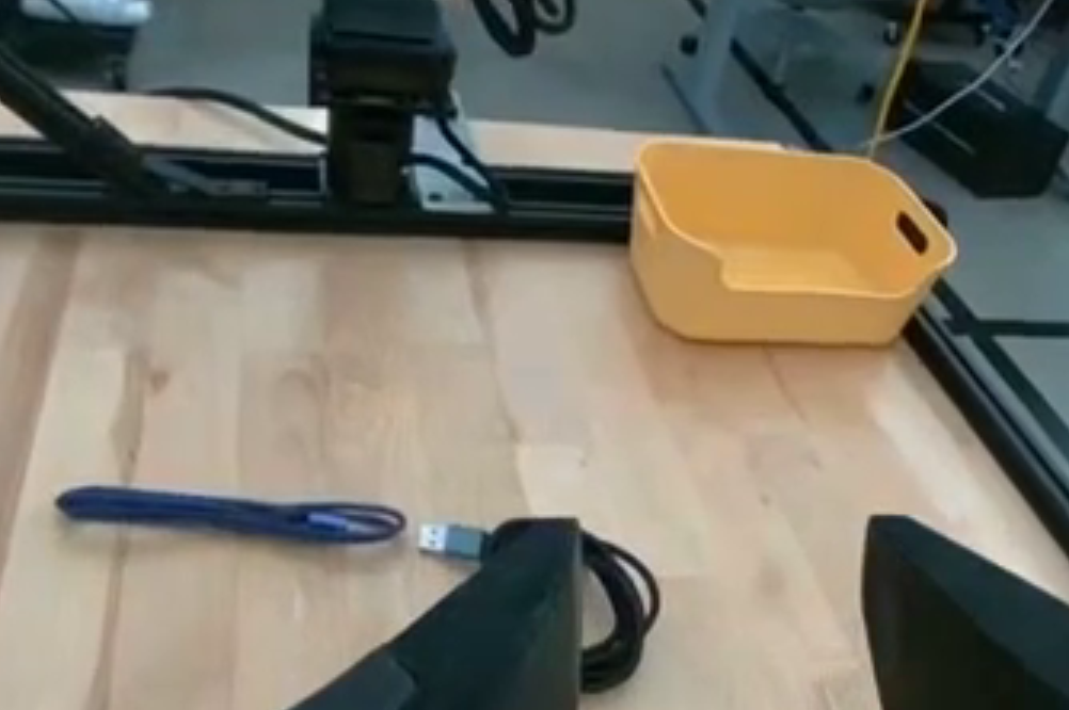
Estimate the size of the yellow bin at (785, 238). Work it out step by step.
Actual size ≈ 21.4 cm
Edge pixels: (628, 240), (955, 249)
Size in the image = √((955 - 628)² + (249 - 240)²) = 327 px
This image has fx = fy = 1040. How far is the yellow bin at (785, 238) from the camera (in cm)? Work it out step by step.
Depth = focal length × actual size / size in the image = 1040 × 21.4 / 327 = 68.1 cm
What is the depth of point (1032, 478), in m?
0.60
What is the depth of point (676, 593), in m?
0.50
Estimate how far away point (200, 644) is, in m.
0.42
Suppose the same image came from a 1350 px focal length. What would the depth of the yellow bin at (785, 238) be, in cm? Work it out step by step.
Depth = focal length × actual size / size in the image = 1350 × 21.4 / 327 = 88.3 cm
